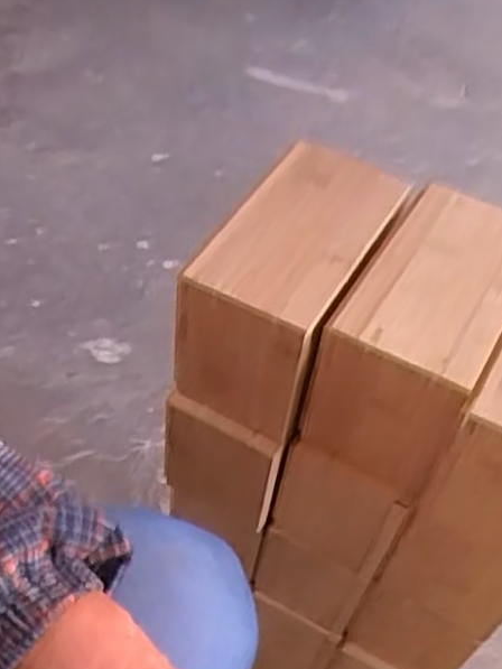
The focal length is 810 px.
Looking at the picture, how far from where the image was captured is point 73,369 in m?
1.029

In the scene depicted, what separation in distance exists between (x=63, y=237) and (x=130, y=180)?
174mm

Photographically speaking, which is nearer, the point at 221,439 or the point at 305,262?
the point at 305,262

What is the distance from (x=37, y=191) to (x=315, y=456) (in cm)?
87.5

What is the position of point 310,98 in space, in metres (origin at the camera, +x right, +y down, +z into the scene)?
(0.099, -0.401, 1.443)

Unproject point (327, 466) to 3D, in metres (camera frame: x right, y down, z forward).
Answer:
(0.047, 0.082, 0.500)

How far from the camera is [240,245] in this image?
1.520 feet

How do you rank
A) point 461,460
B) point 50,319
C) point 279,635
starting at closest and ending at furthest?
1. point 461,460
2. point 279,635
3. point 50,319

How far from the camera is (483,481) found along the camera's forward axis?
429 millimetres

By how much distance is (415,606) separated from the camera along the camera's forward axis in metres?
0.549

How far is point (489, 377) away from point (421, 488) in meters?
0.084

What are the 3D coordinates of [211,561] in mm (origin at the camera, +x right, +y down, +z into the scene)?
(-19, 111, 389)

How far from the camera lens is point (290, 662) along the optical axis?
71.0cm

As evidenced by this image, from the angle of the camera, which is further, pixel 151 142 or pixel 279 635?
pixel 151 142

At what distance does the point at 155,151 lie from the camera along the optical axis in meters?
1.336

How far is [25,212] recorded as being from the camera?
3.891ft

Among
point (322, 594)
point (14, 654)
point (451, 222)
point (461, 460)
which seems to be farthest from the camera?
point (322, 594)

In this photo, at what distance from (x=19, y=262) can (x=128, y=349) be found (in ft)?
0.721

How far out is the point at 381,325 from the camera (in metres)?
0.428

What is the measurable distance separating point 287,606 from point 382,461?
0.216 m

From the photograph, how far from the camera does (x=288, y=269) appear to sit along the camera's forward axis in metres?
0.448

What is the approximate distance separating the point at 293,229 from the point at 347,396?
99 mm
